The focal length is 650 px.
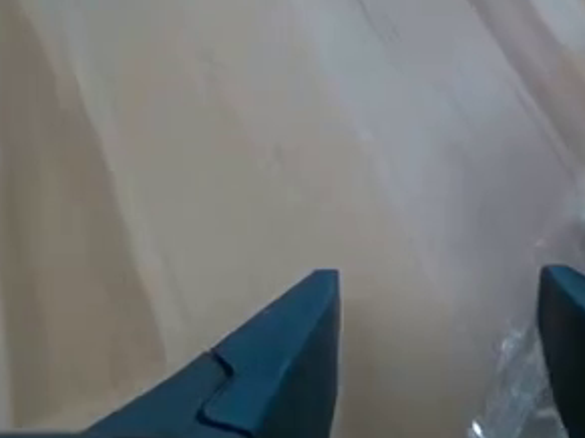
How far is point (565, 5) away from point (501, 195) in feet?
0.133

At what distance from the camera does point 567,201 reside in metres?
0.108

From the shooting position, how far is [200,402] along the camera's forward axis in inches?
2.55

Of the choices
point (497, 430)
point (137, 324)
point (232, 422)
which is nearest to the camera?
point (232, 422)

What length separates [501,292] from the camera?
0.353 ft

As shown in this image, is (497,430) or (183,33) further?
(183,33)

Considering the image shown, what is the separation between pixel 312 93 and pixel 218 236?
0.108 feet

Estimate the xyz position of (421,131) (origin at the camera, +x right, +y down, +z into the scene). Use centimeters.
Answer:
(2.4, -1.6, 12.0)

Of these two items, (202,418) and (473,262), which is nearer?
(202,418)

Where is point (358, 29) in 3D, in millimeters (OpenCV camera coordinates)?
(14, -38, 129)

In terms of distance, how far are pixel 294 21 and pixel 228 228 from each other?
1.77 inches

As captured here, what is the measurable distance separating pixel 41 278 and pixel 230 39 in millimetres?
60

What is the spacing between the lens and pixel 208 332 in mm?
122

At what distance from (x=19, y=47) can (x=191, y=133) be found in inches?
1.96

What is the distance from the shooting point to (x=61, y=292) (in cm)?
13.3

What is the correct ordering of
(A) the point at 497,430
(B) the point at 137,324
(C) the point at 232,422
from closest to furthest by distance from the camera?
(C) the point at 232,422 < (A) the point at 497,430 < (B) the point at 137,324

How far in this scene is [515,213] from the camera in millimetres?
110

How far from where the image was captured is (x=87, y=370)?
12.7 centimetres

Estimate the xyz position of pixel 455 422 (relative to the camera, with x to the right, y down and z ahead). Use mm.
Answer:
(27, 33, 105)

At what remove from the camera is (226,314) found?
122 millimetres

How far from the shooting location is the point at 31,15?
0.509 feet

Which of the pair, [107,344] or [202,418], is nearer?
[202,418]
